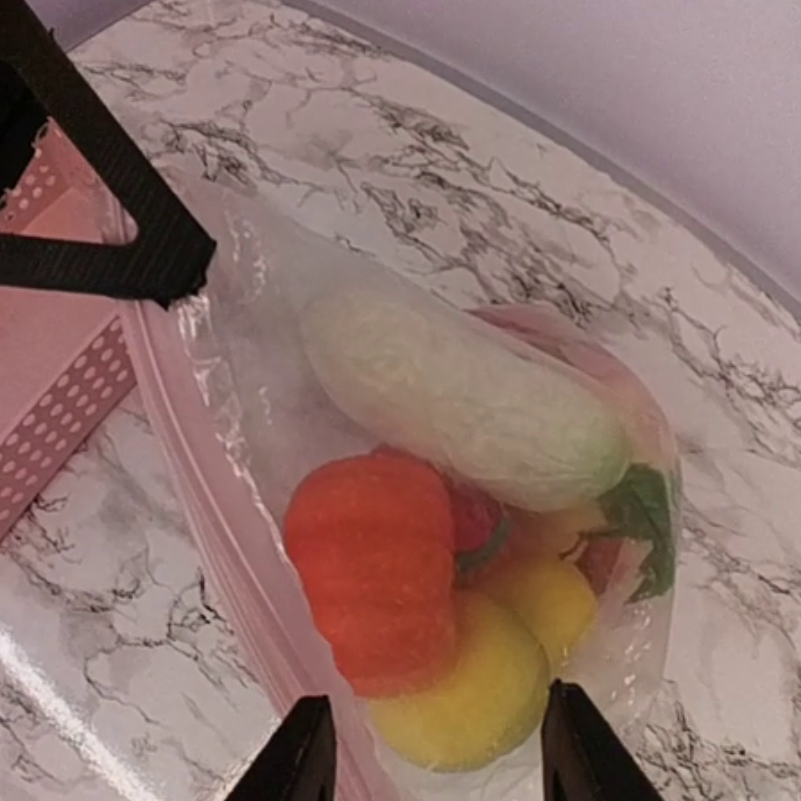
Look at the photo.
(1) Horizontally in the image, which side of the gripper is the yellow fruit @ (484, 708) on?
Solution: right
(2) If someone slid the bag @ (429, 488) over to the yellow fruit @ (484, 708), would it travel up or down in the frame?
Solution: down
